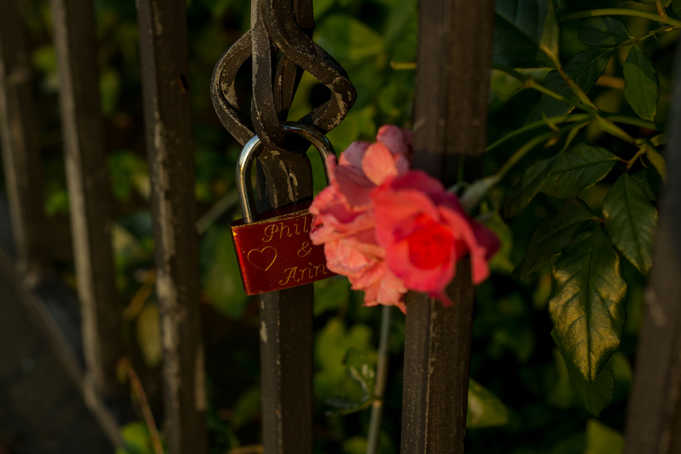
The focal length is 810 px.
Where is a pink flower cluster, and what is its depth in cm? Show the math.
Position in the image: (394, 224)
Edges: (329, 164), (479, 282)
Apparent size = √((479 − 329)² + (282 − 164)²) = 191 px
Actual size ≈ 6.5 cm
Distance = focal length × actual size / apparent size = 810 × 6.5 / 191 = 27.6 cm
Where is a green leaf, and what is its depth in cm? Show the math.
Position in the image: (588, 303)
Edges: (587, 380), (591, 229)
Apparent size = √((591 − 587)² + (380 − 229)²) = 151 px
Actual size ≈ 6.2 cm
Distance = focal length × actual size / apparent size = 810 × 6.2 / 151 = 33.3 cm
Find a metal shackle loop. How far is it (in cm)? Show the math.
Position in the image: (254, 152)
Edges: (236, 191), (318, 130)
Apparent size = √((318 − 236)² + (191 − 130)²) = 102 px
Actual size ≈ 4.6 cm
Distance = focal length × actual size / apparent size = 810 × 4.6 / 102 = 36.5 cm
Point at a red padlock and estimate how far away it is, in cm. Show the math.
Position in the image: (277, 229)
Edges: (273, 291), (283, 123)
Apparent size = √((283 − 273)² + (291 − 123)²) = 168 px
Actual size ≈ 7.8 cm
Distance = focal length × actual size / apparent size = 810 × 7.8 / 168 = 37.6 cm
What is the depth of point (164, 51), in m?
0.44
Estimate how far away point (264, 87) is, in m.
0.34
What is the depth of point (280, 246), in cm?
37.7
